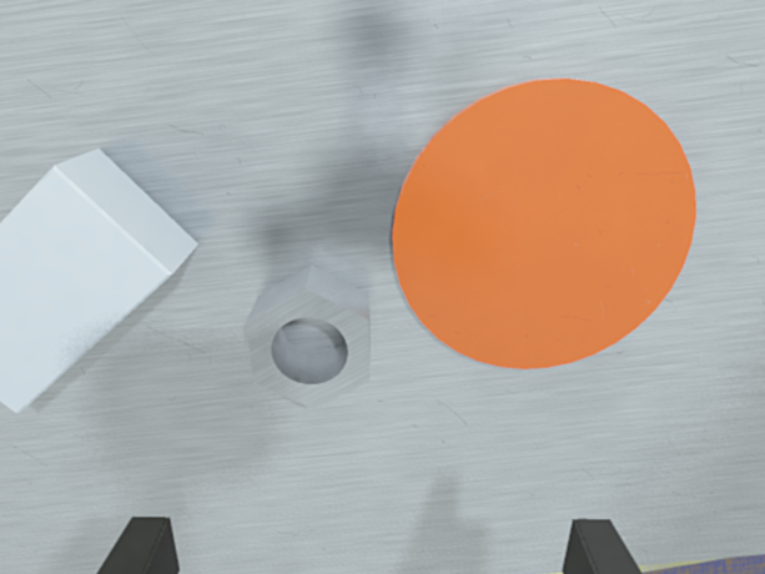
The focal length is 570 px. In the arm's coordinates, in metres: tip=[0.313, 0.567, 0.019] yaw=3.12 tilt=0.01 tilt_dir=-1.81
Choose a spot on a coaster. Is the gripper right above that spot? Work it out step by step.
Coaster: pixel (543, 222)
Where the gripper would land: (373, 345)
Gap right in the image ≈ 0.054 m
Gap up in the image ≈ 0.048 m
Image right, in the arm's axes = (cos(yaw), sin(yaw)) = (cos(3.12), sin(3.12)) = (-1.000, 0.022)
Image up, in the arm's axes = (-sin(yaw), cos(yaw)) = (-0.022, -1.000)
Move = gap right · image right + gap up · image up = 0.054 · (-1.000, 0.022) + 0.048 · (-0.022, -1.000) = (-0.055, -0.047) m
Goal = tip + move = (0.313, 0.567) + (-0.055, -0.047) = (0.258, 0.520) m
Length of the move = √((-0.055)² + (-0.047)²) = 0.072 m
Lined up (within 0.02 m)? 0.072 ≥ 0.02, so no
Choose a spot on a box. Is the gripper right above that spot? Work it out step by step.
Box: pixel (51, 280)
Where the gripper would land: (373, 345)
Gap right in the image ≈ -0.093 m
Gap up in the image ≈ 0.037 m
Image right, in the arm's axes = (cos(yaw), sin(yaw)) = (cos(3.12), sin(3.12)) = (-1.000, 0.022)
Image up, in the arm's axes = (-sin(yaw), cos(yaw)) = (-0.022, -1.000)
Move = gap right · image right + gap up · image up = -0.093 · (-1.000, 0.022) + 0.037 · (-0.022, -1.000) = (0.092, -0.039) m
Goal = tip + move = (0.313, 0.567) + (0.092, -0.039) = (0.405, 0.528) m
Length of the move = √(0.092² + (-0.039)²) = 0.100 m
Lined up (within 0.02 m)? 0.100 ≥ 0.02, so no
